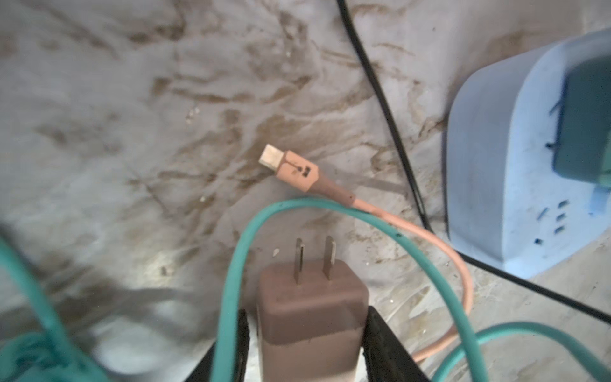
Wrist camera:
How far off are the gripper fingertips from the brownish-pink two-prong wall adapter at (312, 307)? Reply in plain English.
The brownish-pink two-prong wall adapter at (312, 307) is located 0.023m from the end effector's fingertips.

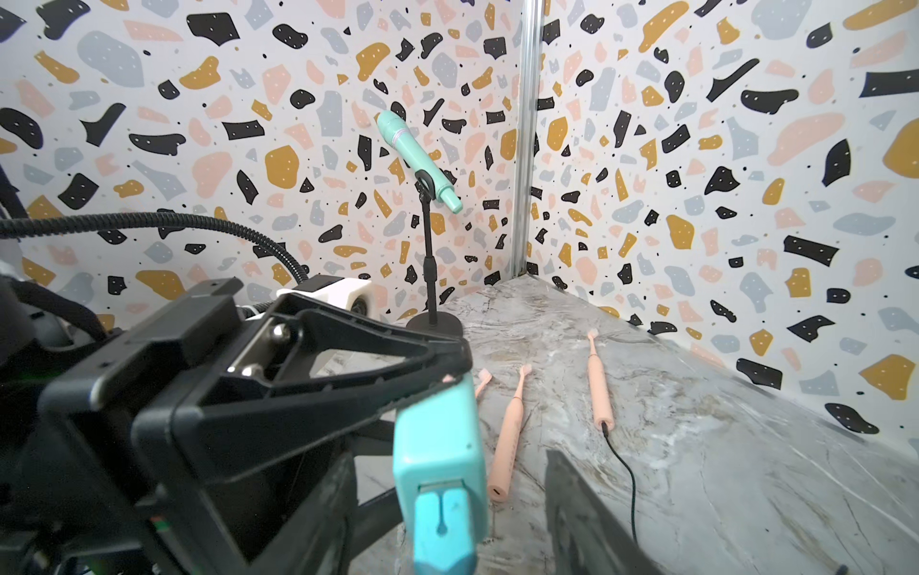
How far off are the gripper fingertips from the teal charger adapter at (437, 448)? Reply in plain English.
The teal charger adapter at (437, 448) is located 0.014m from the end effector's fingertips.

